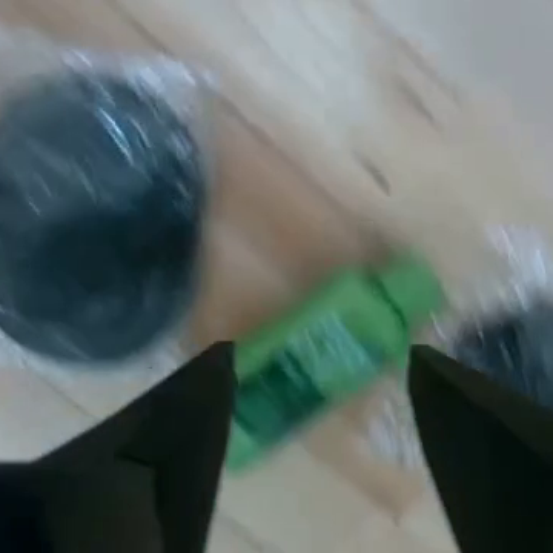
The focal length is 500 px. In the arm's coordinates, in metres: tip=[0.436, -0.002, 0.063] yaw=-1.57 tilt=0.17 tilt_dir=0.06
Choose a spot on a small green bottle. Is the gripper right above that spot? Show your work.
Small green bottle: at (317, 354)
Spot straight below the gripper: (310, 310)
Offset right in the image ≈ 0.002 m
Offset up in the image ≈ -0.013 m
Image right, in the arm's axes = (cos(yaw), sin(yaw)) = (cos(-1.57), sin(-1.57)) = (0.001, -1.000)
Image up, in the arm's axes = (-sin(yaw), cos(yaw)) = (1.000, 0.001)
Move = offset right × image right + offset up × image up = 0.002 × (0.001, -1.000) + (-0.013) × (1.000, 0.001) = (-0.013, -0.002) m
New position = tip + move = (0.436, -0.002) + (-0.013, -0.002) = (0.423, -0.004) m
Length of the move = √((-0.013)² + (-0.002)²) = 0.013 m
Lined up (within 0.02 m)? 0.013 < 0.02, so yes
